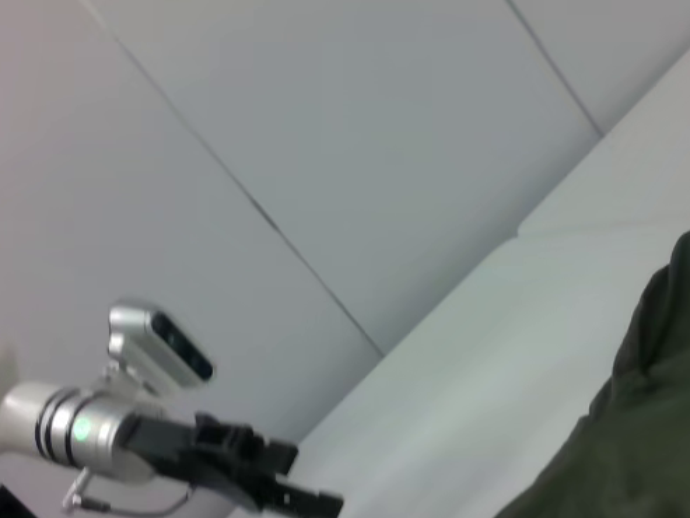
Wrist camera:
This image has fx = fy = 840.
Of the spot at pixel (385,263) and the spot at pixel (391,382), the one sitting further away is the spot at pixel (385,263).
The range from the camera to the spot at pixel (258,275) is 104 cm.
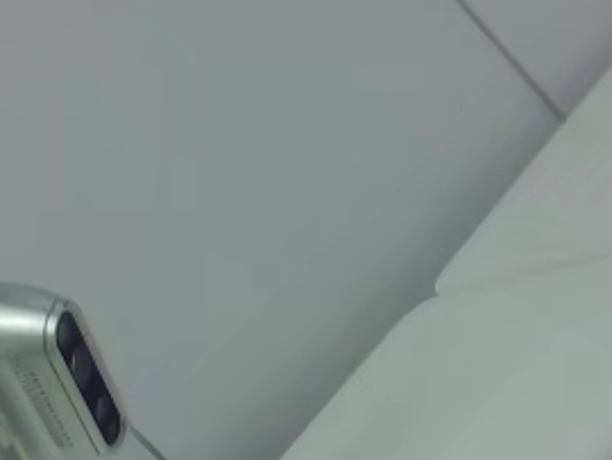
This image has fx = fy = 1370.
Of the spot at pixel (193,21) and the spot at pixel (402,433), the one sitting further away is the spot at pixel (193,21).
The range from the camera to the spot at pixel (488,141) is 111 cm.
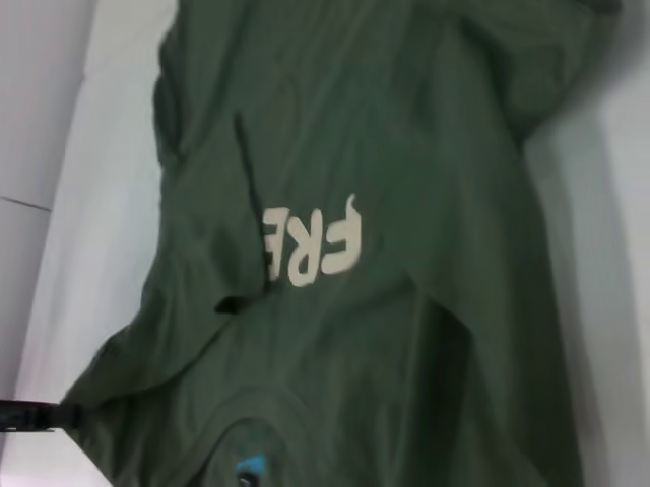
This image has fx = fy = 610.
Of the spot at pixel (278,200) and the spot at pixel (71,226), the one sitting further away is the spot at pixel (71,226).
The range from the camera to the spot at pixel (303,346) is 38 cm.
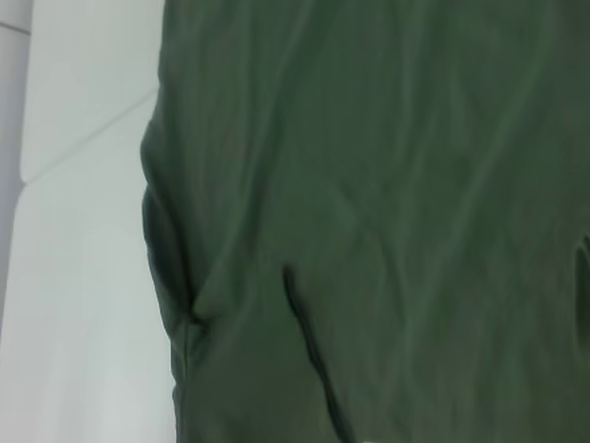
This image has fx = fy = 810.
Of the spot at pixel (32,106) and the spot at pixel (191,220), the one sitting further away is the spot at pixel (32,106).
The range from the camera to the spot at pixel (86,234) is 74 cm.
